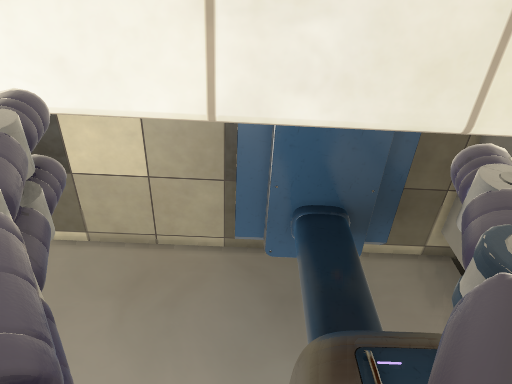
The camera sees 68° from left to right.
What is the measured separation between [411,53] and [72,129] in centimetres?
124.7

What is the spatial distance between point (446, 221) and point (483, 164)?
1545 mm

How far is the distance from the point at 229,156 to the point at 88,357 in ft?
2.554

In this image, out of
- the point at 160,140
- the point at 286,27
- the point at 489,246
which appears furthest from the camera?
the point at 160,140

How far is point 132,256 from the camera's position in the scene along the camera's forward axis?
1.508 metres

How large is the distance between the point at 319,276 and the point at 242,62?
69.2cm

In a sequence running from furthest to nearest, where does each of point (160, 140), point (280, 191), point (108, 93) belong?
point (160, 140) > point (280, 191) > point (108, 93)

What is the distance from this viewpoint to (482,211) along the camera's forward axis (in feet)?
0.316

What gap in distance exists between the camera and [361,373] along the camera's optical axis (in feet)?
1.514

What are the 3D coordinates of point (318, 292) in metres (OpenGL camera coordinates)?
(0.142, -0.228, -0.856)

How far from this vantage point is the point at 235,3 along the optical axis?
0.883ft

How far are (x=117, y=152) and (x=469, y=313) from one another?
1.380 meters

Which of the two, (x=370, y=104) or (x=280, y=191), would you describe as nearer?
(x=370, y=104)

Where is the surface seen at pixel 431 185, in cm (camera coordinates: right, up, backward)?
(65.5, 2.4, -140.7)

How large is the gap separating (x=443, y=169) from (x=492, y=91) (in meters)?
1.170

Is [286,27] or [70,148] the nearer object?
[286,27]

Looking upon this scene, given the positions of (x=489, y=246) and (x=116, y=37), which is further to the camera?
(x=116, y=37)

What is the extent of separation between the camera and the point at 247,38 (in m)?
0.282

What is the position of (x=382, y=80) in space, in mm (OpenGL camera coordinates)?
(101, 89, -300)

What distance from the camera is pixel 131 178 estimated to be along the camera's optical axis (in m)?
1.394

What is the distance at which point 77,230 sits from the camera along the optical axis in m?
1.537

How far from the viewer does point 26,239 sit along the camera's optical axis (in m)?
0.095

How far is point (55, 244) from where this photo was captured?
1542mm
